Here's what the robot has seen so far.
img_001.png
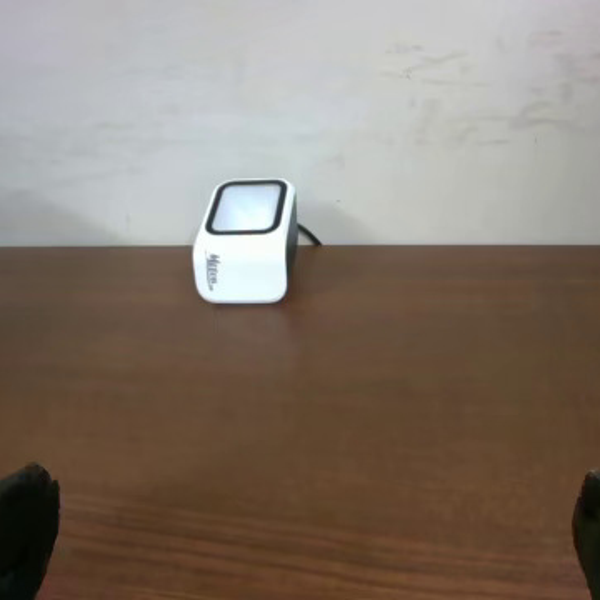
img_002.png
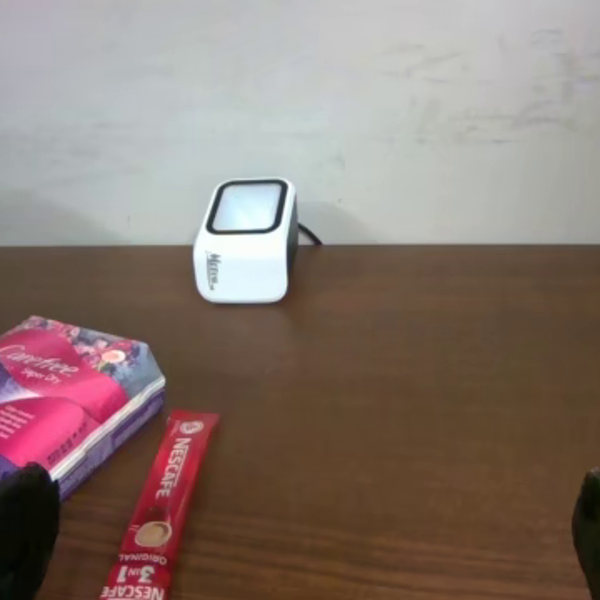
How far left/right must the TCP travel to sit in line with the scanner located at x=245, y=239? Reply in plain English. Roughly 2.6 inches to the left for the scanner located at x=245, y=239.
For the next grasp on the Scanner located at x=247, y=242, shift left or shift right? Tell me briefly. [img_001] The Scanner located at x=247, y=242? left.
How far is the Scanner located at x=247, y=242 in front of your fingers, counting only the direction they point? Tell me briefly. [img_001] 16.1 inches more.
